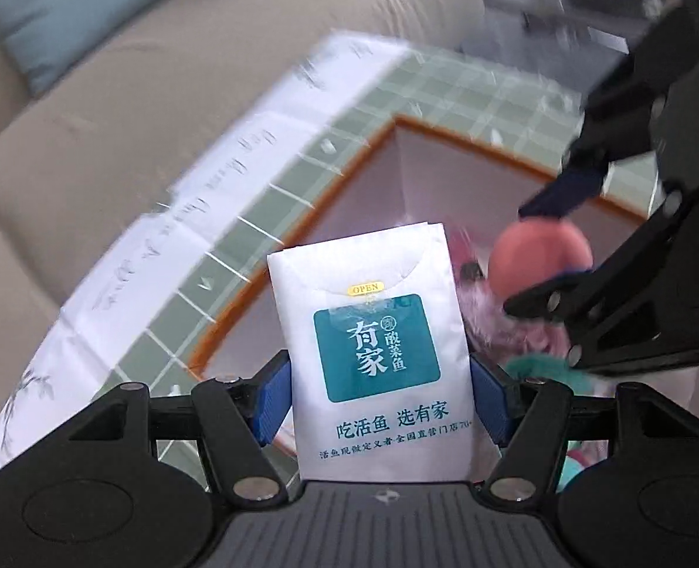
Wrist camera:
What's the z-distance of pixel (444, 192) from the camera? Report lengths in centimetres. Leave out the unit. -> 31
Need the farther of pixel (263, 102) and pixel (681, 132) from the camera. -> pixel (263, 102)
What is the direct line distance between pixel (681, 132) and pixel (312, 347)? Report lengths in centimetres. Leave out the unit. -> 12
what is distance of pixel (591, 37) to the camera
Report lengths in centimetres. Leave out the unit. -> 105
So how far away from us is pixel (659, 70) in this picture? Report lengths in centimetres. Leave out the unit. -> 11
